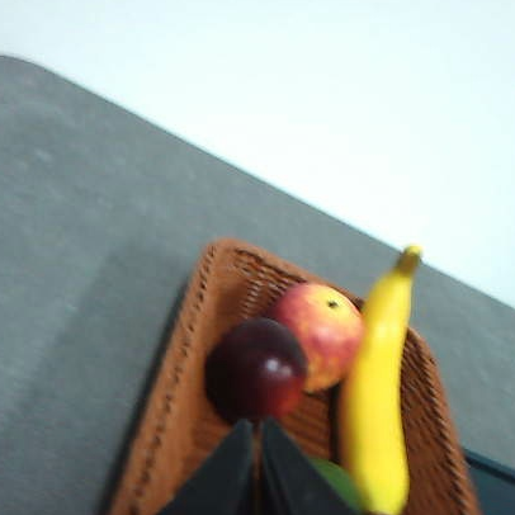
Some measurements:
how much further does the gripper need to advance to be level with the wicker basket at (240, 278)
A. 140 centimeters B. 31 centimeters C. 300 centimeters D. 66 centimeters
B
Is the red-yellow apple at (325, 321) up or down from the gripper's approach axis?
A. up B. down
B
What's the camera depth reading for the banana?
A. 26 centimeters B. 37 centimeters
B
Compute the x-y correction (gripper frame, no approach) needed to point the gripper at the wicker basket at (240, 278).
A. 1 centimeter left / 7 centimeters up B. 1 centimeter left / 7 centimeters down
B
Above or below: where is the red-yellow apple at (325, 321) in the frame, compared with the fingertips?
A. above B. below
A
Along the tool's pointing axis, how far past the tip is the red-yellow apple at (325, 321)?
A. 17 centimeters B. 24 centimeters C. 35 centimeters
B
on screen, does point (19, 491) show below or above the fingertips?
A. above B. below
B
